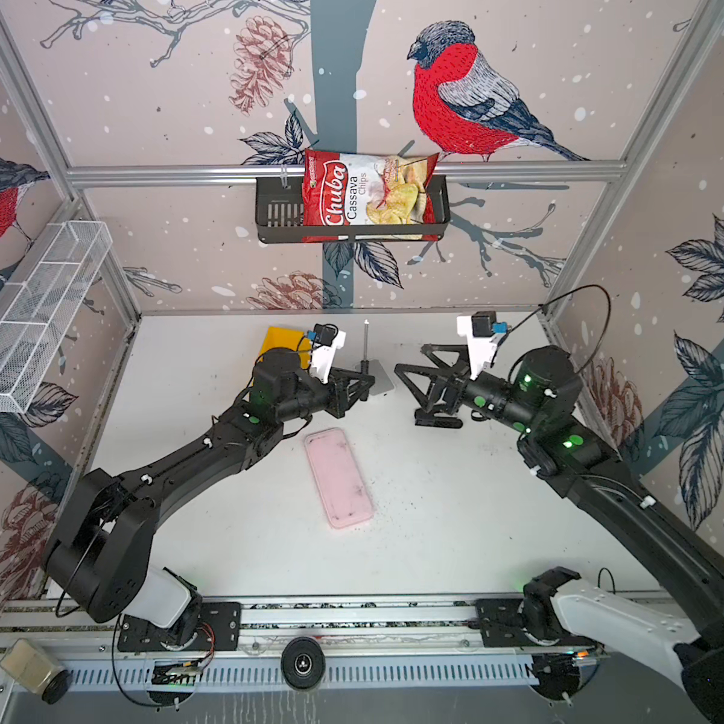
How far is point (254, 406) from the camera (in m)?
0.663
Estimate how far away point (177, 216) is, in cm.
105.3
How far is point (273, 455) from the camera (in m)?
0.654
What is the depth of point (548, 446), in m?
0.541
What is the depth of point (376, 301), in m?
1.254
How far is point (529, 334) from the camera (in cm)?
119.4
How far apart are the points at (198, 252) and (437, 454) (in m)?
0.764
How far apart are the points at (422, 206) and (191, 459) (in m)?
0.664
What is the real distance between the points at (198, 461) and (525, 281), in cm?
103.8
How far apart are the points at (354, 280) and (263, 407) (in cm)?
64.8
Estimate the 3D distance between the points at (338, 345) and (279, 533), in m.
0.411
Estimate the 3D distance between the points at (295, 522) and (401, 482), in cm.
23.2
